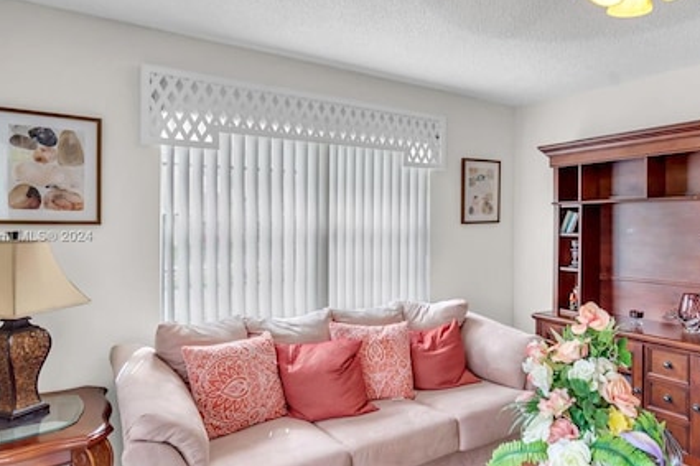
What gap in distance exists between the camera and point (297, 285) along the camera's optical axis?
3.30 meters

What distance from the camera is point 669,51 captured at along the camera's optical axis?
282 cm

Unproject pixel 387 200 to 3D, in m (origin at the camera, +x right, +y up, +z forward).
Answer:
(0.28, 0.24, 3.67)

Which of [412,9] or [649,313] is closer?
[412,9]

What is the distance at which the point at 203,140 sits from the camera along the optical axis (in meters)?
2.96

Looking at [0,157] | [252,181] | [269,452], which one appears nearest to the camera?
[269,452]

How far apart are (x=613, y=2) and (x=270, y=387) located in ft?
7.25

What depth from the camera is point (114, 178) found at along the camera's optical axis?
2.81 m

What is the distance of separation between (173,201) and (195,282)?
1.52ft

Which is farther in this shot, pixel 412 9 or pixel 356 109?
pixel 356 109

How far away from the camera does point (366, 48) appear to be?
3001mm

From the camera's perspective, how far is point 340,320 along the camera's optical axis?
3.08 metres

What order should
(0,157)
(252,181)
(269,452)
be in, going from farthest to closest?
(252,181)
(0,157)
(269,452)

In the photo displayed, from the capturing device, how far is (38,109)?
263 centimetres

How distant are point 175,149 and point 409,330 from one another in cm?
171

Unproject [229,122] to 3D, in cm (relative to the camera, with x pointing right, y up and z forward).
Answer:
(-67, 63, 304)

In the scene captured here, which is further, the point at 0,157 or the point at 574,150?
the point at 574,150

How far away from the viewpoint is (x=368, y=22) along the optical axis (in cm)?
261

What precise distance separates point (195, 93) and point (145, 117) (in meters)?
0.30

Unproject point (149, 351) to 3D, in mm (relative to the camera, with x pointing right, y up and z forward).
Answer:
(-969, -581, 2634)

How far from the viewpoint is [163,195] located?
293cm

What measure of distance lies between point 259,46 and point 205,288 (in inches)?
56.4

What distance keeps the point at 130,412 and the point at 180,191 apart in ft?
4.34
